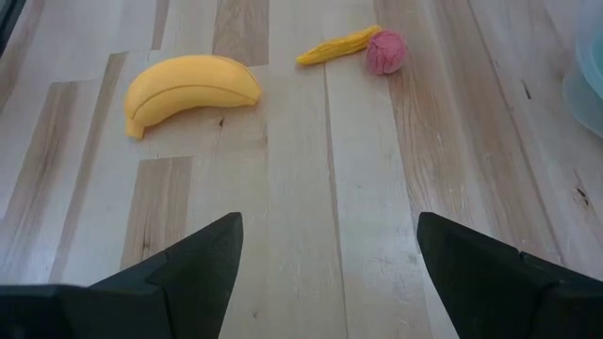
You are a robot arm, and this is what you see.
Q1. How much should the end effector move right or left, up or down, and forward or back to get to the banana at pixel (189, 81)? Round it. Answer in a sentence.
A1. Measured from the fingertips in the gripper frame, the banana at pixel (189, 81) lies 8 centimeters to the left, 4 centimeters up and 11 centimeters forward.

